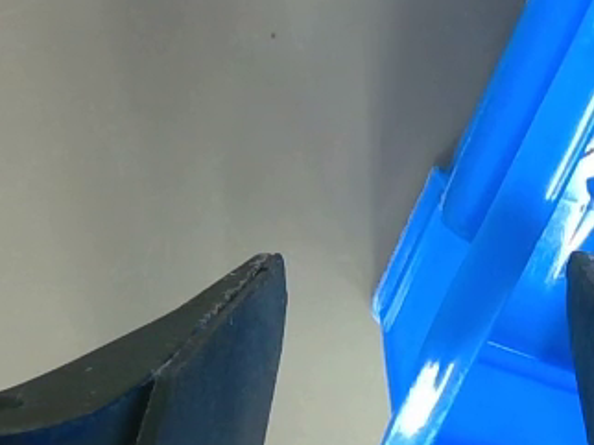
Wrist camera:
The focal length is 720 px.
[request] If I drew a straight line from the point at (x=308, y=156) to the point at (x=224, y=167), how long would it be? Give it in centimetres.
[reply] 2.5 centimetres
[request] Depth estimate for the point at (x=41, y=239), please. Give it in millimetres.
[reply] 231 millimetres
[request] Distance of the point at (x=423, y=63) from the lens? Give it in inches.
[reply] 8.1 inches
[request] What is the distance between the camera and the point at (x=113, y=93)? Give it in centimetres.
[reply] 21.4 centimetres
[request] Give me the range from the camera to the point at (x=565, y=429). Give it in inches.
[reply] 8.1 inches
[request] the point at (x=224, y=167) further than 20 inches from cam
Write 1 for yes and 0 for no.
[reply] 0
